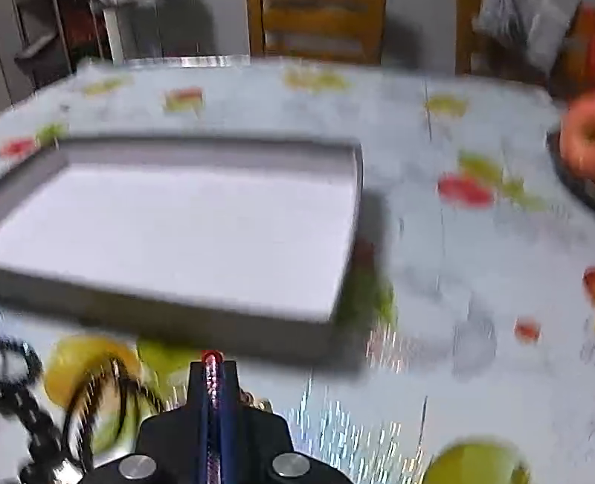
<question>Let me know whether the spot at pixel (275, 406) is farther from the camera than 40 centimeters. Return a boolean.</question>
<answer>false</answer>
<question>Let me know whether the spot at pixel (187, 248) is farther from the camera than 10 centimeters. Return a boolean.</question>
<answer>true</answer>
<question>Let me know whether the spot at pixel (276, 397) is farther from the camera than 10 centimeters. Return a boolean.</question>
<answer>true</answer>
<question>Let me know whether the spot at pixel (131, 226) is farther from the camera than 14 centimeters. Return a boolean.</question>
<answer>true</answer>
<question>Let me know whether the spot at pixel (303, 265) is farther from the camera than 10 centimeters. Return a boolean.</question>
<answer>true</answer>
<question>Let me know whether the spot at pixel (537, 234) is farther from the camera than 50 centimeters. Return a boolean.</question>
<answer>false</answer>
